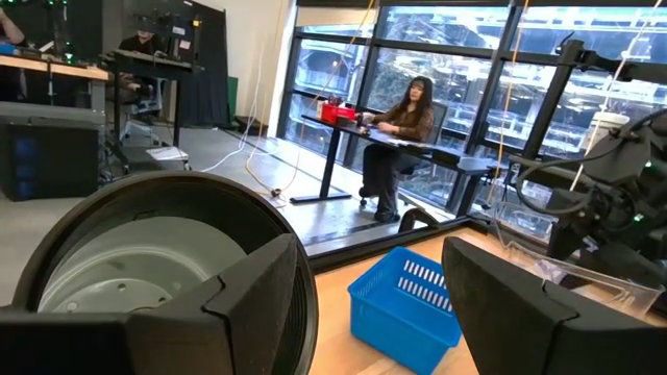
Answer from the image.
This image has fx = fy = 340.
How far back from the lens is the spot at <226, 225>?
about 18 cm
Please determine whether the spot at <262, 349> is closer to the camera than the spot at <32, 214>. (Y/N)
Y
Please determine whether the spot at <48, 20> is closer to the camera than the spot at <378, 20>. (Y/N)
Y
In terms of depth, which comes first from the camera: the spot at <172, 43> or the spot at <19, 77>?
the spot at <19, 77>
Kindly provide the distance between the spot at <262, 349> and the spot at <226, 225>.
about 11 cm
How far is the spot at <19, 77> to the spot at <378, 20>?
about 348 cm
